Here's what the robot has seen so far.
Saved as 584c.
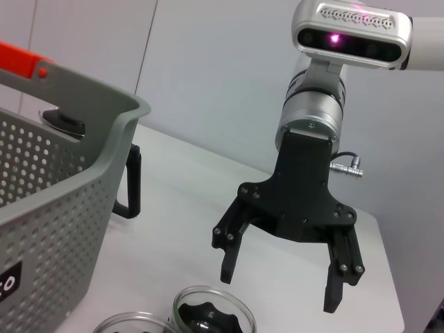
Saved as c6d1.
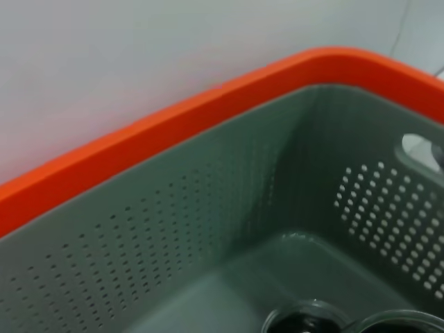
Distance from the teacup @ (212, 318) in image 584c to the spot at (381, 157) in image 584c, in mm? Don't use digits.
five hundred sixty-seven millimetres
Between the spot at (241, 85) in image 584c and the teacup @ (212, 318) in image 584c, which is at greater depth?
the spot at (241, 85) in image 584c
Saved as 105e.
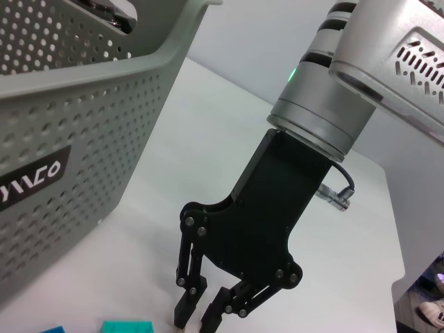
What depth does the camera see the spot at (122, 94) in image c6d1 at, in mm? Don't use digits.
two hundred forty millimetres
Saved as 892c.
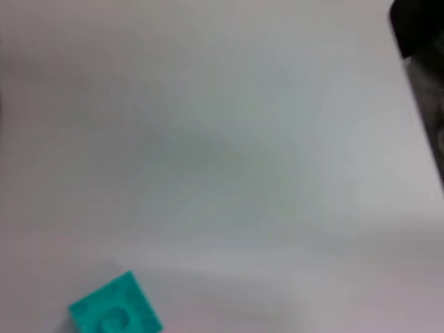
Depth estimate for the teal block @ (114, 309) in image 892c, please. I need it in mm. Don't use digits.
one hundred ninety-three millimetres
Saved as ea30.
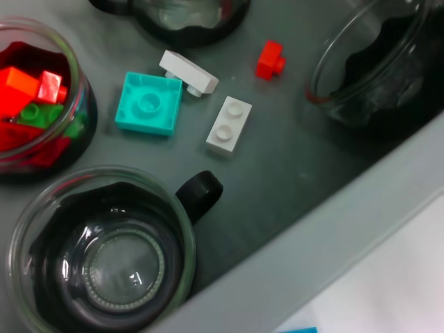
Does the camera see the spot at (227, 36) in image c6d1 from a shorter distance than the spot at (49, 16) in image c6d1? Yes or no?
no
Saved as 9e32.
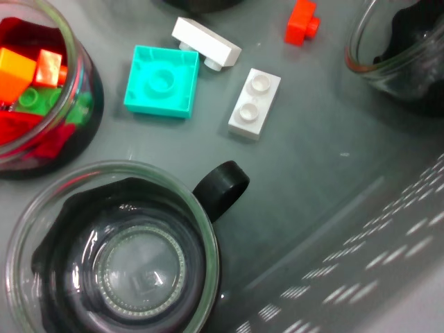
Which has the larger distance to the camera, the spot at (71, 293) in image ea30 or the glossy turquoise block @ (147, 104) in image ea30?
the glossy turquoise block @ (147, 104) in image ea30
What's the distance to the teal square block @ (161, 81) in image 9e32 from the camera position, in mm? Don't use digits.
two hundred seven millimetres
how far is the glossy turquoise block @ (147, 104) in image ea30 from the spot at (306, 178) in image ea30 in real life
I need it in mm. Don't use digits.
ninety-seven millimetres
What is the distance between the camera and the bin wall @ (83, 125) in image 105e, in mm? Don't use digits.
two hundred ten millimetres
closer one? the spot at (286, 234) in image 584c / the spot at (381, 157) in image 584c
the spot at (286, 234) in image 584c
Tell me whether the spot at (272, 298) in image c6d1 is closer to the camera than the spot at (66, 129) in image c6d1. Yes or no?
no
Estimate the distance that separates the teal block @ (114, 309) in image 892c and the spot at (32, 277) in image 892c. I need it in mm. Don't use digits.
forty-two millimetres
